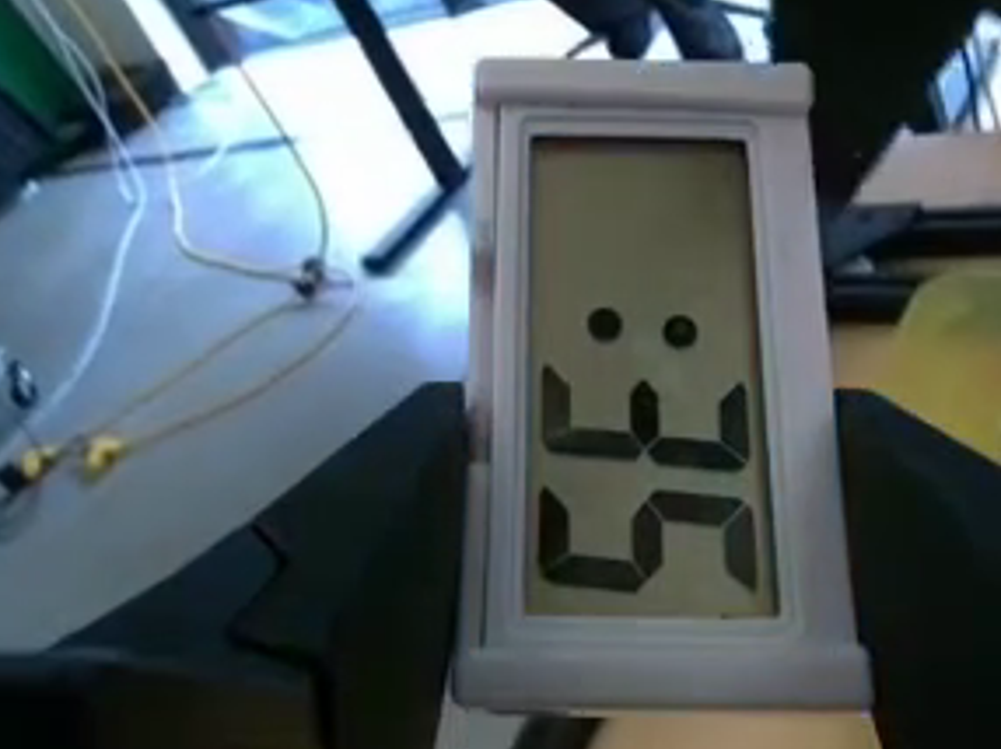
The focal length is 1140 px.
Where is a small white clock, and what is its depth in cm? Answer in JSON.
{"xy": [652, 544], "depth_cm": 9.9}
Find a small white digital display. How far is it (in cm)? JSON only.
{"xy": [645, 414], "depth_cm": 10.4}
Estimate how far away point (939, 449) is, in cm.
8.9
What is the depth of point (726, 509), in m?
0.100
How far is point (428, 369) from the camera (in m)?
2.423
